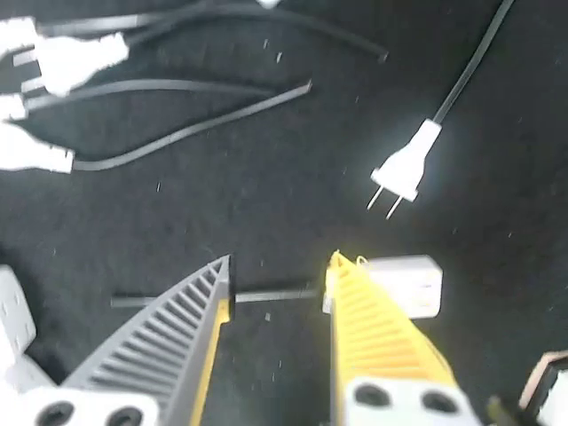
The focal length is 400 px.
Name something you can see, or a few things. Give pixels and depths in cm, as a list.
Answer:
- plug (405, 169): 21.8 cm
- socket (405, 286): 22.2 cm

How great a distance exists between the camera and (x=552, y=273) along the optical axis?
0.239 m

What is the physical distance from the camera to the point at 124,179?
0.218m

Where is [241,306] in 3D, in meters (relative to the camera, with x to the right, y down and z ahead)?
(-0.019, 0.061, 0.245)

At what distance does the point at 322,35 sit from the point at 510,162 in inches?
4.76

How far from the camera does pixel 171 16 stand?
190 millimetres

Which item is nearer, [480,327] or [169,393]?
[169,393]

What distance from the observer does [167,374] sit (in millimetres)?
80

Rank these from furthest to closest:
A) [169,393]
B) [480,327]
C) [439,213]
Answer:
[480,327] > [439,213] > [169,393]

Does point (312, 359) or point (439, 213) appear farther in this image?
point (312, 359)

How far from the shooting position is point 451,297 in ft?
0.803

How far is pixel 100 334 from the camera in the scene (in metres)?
0.250

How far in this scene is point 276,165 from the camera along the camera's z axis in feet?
0.710

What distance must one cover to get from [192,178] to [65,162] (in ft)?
0.214

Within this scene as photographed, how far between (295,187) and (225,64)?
7.3 cm

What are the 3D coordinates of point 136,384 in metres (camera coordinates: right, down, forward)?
(-0.026, 0.034, 0.077)

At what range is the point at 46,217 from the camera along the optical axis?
0.739 ft

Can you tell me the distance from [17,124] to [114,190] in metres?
0.057
